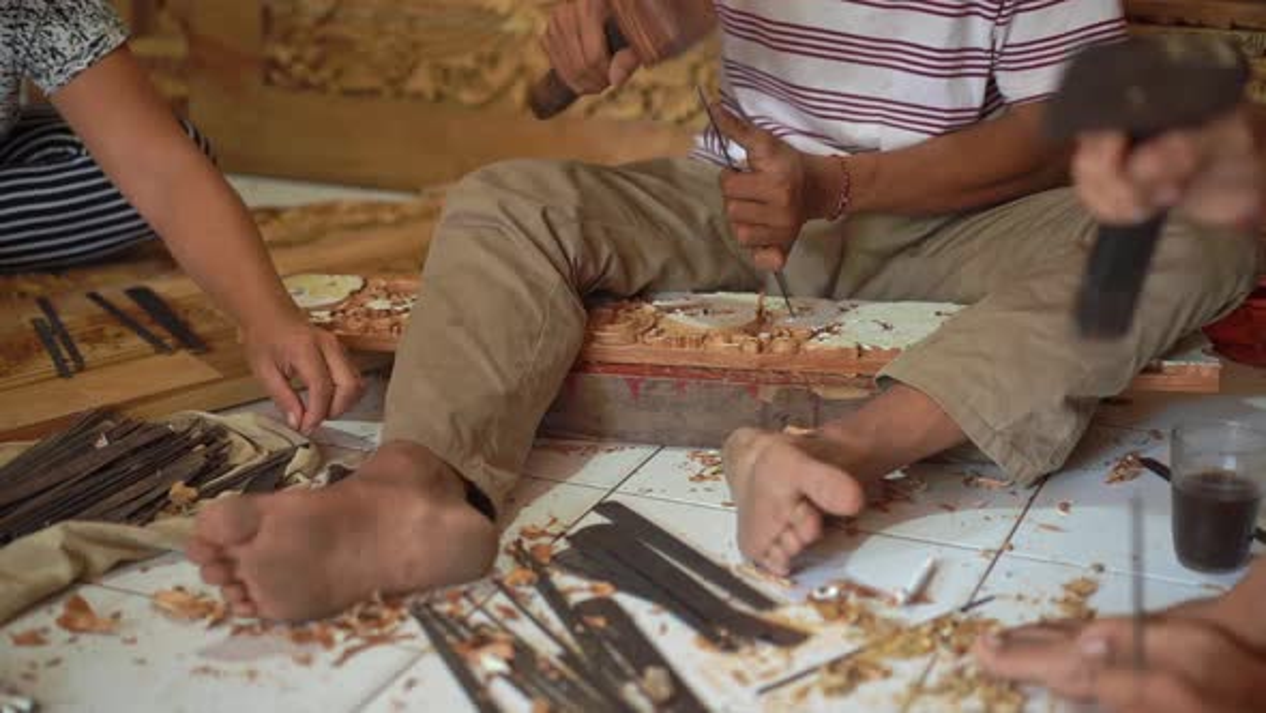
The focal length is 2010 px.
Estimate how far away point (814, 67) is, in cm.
168.1
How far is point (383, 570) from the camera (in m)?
1.374
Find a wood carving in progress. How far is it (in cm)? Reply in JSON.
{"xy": [730, 333], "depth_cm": 163.0}
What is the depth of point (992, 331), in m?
1.487
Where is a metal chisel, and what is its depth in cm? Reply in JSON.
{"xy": [737, 168], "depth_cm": 170.1}
